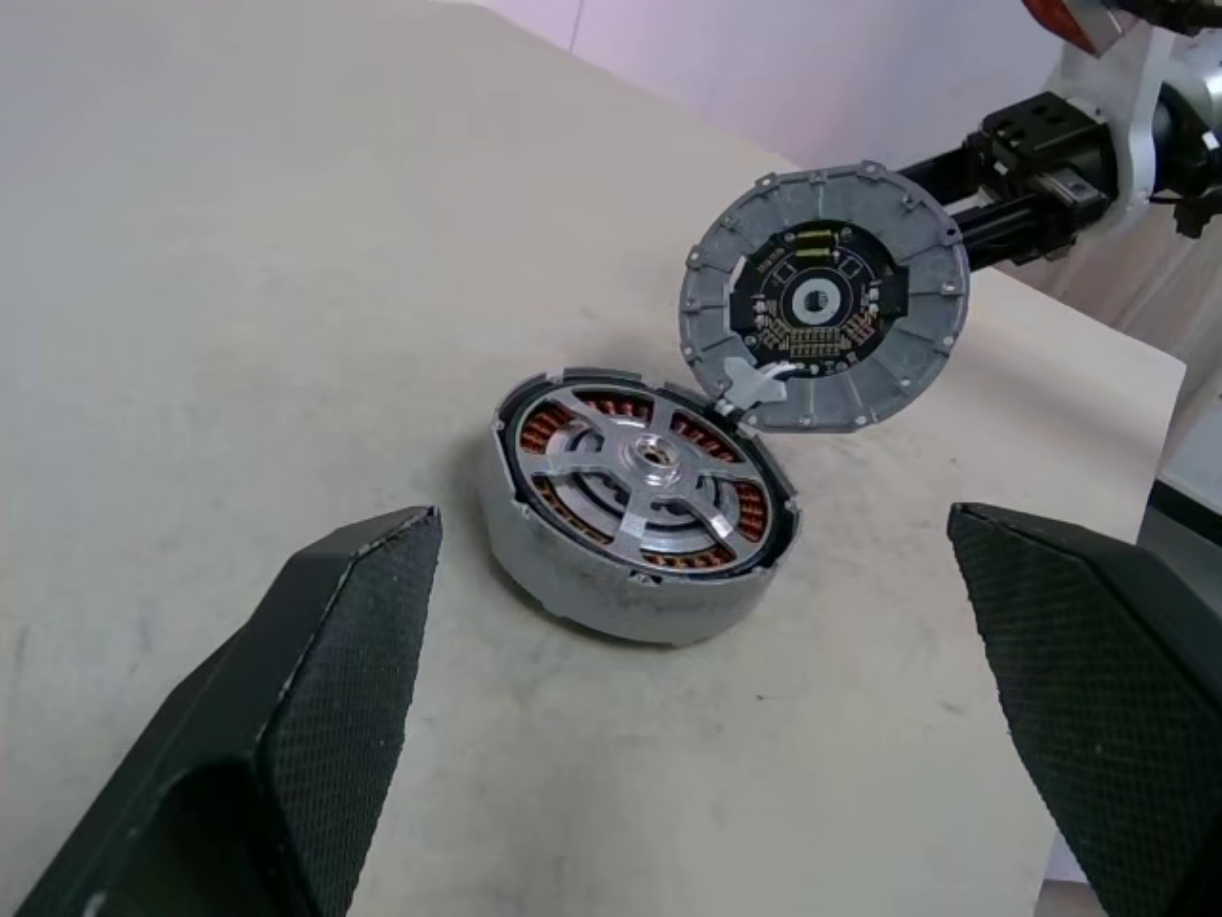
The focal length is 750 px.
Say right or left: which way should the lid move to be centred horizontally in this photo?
Left.
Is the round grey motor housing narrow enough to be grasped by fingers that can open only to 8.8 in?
Yes.
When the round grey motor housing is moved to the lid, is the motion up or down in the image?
Up.
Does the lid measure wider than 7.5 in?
No.
